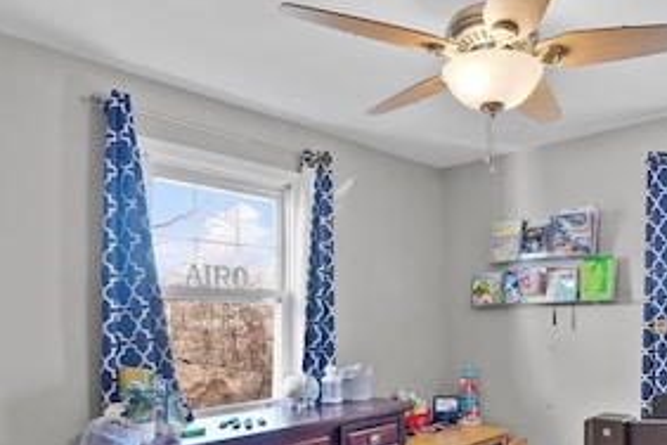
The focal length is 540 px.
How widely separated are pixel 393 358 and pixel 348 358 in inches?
14.4

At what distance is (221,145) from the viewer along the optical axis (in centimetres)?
311

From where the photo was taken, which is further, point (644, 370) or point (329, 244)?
point (329, 244)

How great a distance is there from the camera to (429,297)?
3.83 meters

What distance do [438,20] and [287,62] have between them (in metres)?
0.74

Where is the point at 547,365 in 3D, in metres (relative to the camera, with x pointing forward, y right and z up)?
(3.20, 1.39, -0.92)

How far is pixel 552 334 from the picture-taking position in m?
3.20

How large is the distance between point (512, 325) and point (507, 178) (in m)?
1.00

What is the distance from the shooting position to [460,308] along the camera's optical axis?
3798 mm

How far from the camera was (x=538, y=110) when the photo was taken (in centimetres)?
212

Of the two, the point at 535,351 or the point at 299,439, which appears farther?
the point at 535,351

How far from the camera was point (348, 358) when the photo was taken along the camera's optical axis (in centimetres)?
336

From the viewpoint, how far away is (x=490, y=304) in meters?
3.52

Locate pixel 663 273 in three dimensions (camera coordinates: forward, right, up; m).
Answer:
(2.65, 1.81, -0.27)

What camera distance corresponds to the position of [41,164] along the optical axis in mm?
2598

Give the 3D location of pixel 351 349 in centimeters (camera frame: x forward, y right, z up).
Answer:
(338, 15, -81)

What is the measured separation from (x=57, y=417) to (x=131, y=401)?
0.34 m

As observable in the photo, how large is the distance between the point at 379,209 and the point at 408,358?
103 centimetres

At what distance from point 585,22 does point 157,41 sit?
5.55ft

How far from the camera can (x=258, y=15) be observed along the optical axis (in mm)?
2280

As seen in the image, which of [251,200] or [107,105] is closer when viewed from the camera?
[107,105]

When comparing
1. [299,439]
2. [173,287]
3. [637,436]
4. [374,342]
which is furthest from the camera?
[374,342]

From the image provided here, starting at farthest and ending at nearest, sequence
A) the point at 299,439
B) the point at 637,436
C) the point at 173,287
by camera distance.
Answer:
the point at 173,287 > the point at 299,439 > the point at 637,436
